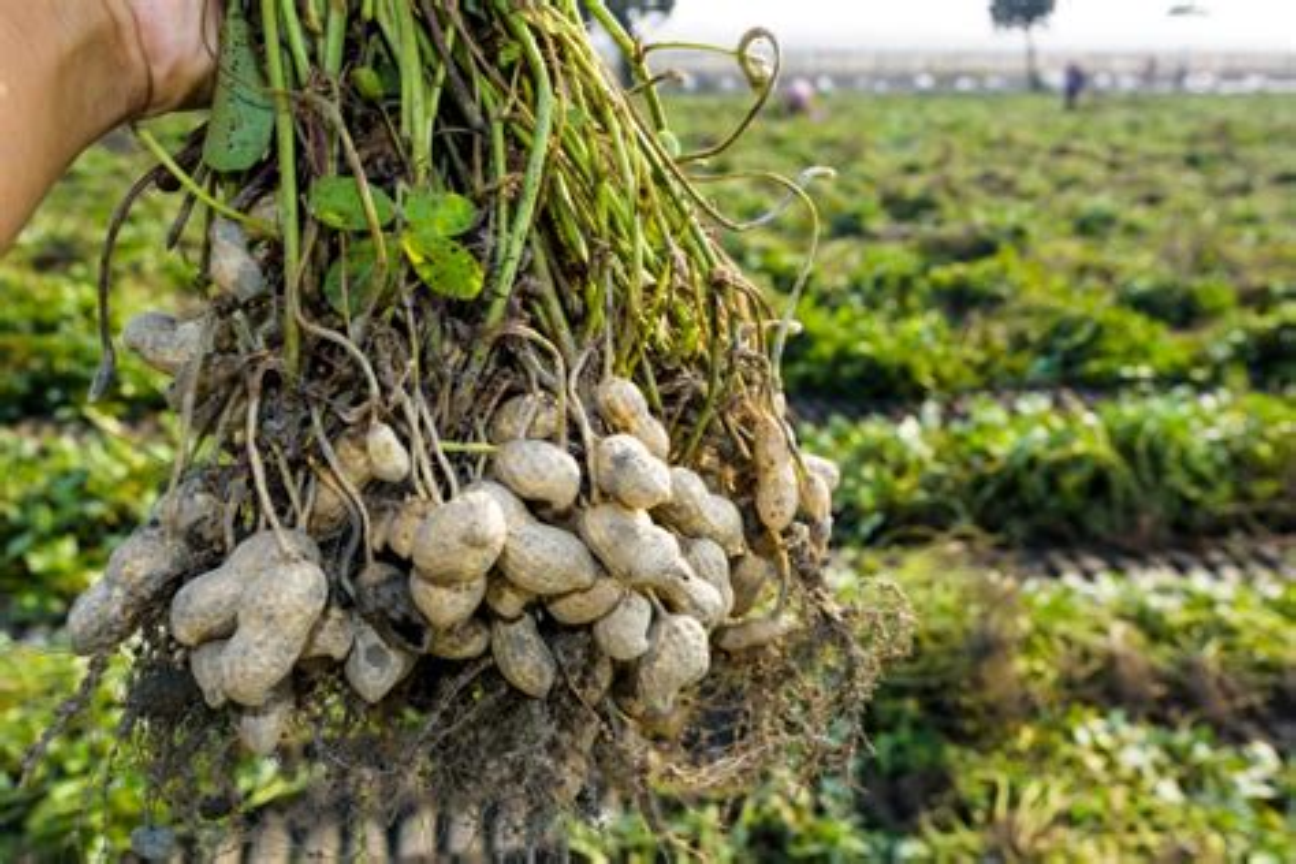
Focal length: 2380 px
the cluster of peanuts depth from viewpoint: 63.8cm
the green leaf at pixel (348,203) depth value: 67.0cm
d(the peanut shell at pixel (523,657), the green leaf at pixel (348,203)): 13.8cm
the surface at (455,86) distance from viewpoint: 69.6cm
